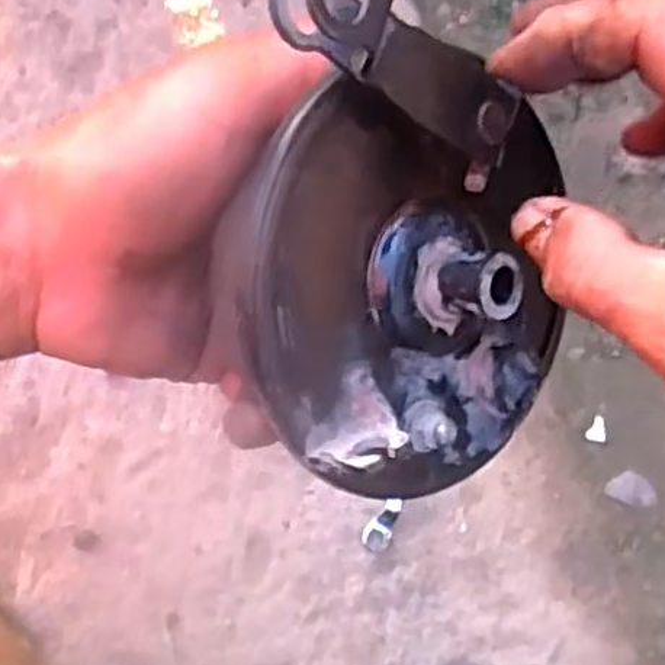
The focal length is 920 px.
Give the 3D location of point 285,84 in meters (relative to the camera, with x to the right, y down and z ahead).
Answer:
(-0.012, -0.063, 0.241)

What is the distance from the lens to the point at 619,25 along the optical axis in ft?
0.757

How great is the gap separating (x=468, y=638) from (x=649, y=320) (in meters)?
0.384

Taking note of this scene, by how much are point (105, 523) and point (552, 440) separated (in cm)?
28.1

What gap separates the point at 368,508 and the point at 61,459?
19.1 cm

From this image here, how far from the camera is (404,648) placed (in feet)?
1.823

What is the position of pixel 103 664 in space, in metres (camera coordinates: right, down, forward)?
(-0.139, 0.202, 0.548)

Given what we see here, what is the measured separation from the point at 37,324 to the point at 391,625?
14.37 inches

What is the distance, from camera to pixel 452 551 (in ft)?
1.843

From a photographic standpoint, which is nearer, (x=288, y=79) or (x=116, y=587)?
(x=288, y=79)

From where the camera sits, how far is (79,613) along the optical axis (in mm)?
552

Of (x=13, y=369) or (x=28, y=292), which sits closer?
(x=28, y=292)

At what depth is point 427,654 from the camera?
0.557 meters

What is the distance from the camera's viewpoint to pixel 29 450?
56.1 cm

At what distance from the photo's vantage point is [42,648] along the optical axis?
543mm

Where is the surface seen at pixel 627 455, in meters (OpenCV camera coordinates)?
(0.186, 0.077, 0.577)

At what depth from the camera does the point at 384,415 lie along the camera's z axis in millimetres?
246

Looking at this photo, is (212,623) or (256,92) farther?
(212,623)

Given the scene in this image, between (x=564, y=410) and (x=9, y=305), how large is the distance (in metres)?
0.399

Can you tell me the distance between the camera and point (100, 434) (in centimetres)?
56.0

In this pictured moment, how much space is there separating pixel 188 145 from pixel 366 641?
1.306 feet
